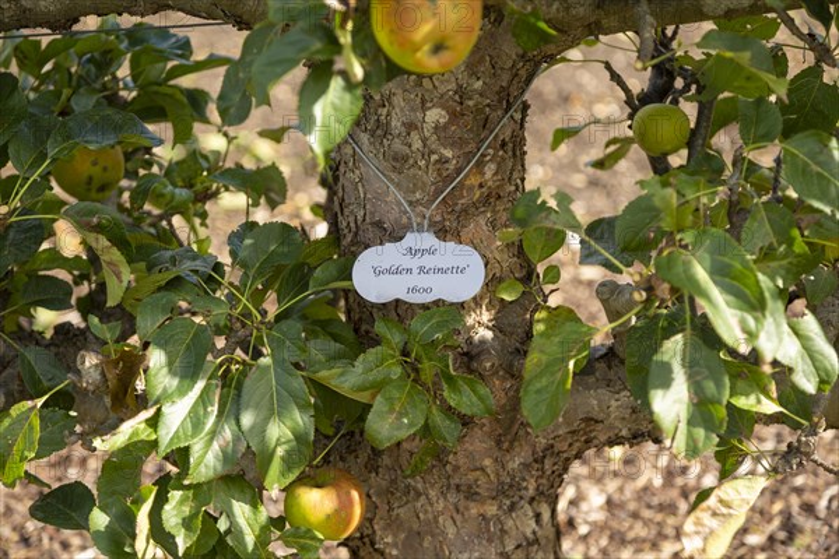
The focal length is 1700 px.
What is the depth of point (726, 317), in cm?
109.3
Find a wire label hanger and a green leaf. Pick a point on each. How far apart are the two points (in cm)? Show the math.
Wire label hanger: at (422, 248), depth ≈ 135.3 cm
Green leaf: at (277, 421), depth ≈ 127.5 cm
Offset across the image ≈ 17.1 cm
Depth offset = 135.3 − 127.5 = 7.8 cm
Distance = √(offset across the image² + depth offset²) = √(17.1² + 7.8²) = 18.8 cm
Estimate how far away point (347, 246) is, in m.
1.412
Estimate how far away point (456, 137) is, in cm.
135.4
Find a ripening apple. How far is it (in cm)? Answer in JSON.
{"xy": [326, 503], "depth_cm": 135.9}
